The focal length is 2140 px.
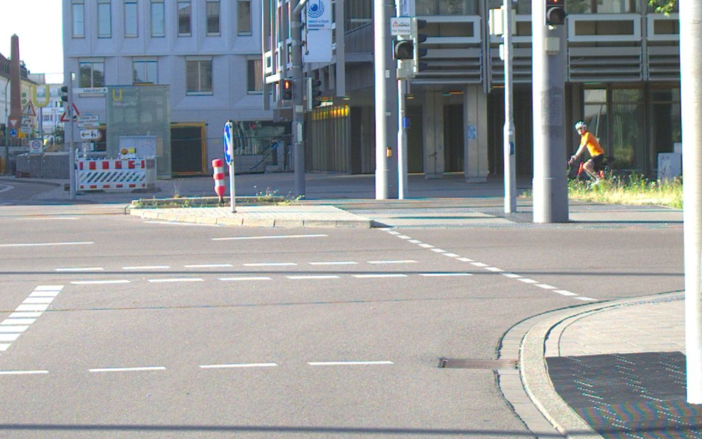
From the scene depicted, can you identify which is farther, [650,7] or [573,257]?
[650,7]

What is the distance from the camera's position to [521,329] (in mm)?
15910

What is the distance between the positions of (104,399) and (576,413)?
2.63 m

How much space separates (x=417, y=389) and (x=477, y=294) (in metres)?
6.75

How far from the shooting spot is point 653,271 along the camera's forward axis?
22019mm

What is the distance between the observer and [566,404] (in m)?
11.8

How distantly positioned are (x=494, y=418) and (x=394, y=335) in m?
4.11

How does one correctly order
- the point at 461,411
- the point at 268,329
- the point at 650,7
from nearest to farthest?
1. the point at 461,411
2. the point at 268,329
3. the point at 650,7

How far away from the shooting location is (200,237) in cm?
2701

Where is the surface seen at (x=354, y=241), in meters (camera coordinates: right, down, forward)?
(0.04, 0.27, 26.37)

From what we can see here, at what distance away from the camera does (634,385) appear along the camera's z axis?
41.1ft

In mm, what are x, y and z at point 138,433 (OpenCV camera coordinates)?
(-1048, 1045, 10566)

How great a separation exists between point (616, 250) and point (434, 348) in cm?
1030

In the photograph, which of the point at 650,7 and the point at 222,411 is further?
the point at 650,7

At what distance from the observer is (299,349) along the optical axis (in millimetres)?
14456

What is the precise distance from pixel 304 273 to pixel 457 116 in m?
53.5

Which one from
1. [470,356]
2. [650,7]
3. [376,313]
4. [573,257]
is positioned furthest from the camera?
[650,7]

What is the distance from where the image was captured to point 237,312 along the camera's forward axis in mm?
17538

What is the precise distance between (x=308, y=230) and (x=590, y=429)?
56.4 ft

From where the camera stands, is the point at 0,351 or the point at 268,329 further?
the point at 268,329

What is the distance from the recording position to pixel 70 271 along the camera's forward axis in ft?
72.3

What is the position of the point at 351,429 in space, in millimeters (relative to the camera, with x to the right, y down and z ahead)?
(1, 1040, 10702)

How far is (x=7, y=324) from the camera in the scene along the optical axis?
16475 mm
